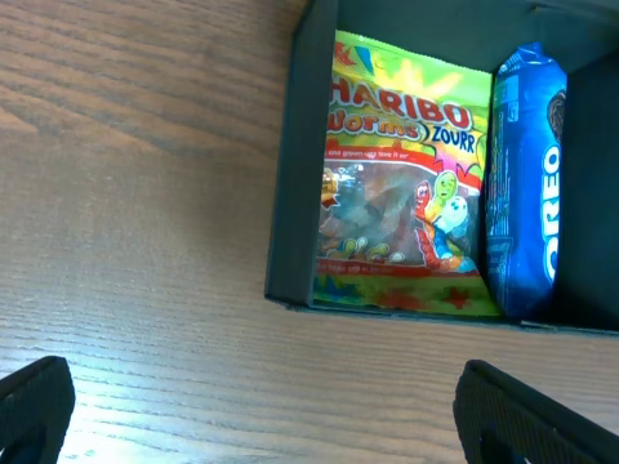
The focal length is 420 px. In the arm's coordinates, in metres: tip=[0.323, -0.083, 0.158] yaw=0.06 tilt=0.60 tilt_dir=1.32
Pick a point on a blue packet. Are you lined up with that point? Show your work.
Blue packet: at (531, 79)
Spot straight below the gripper: (202, 316)
Offset right in the image: about 0.204 m
Offset up in the image: about 0.153 m
Image right, in the arm's axes = (cos(yaw), sin(yaw)) = (cos(0.06), sin(0.06)) = (0.998, 0.060)
Image up, in the arm's axes = (-sin(yaw), cos(yaw)) = (-0.060, 0.998)
Move = offset right * image right + offset up * image up = 0.204 * (0.998, 0.060) + 0.153 * (-0.060, 0.998) = (0.194, 0.165) m
Goal = tip + move = (0.323, -0.083) + (0.194, 0.165) = (0.517, 0.082) m
Distance to move = sqrt(0.194^2 + 0.165^2) = 0.255 m
Lined up (within 0.02 m)? 0.255 >= 0.02, so no
